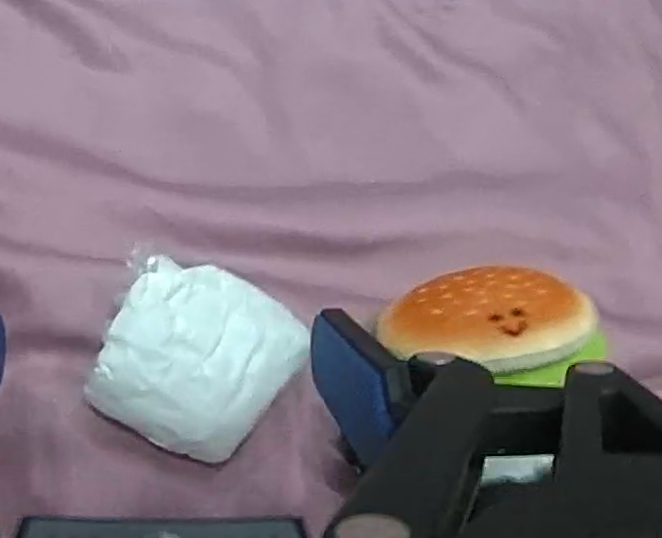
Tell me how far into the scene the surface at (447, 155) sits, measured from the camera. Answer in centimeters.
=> 24.6 centimeters
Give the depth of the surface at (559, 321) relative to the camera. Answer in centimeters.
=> 16.8 centimeters
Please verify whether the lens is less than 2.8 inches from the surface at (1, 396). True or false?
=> false
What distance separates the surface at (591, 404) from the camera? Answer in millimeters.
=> 95 millimeters
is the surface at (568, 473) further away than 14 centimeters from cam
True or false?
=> false
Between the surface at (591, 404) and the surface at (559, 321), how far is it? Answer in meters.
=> 0.076 meters
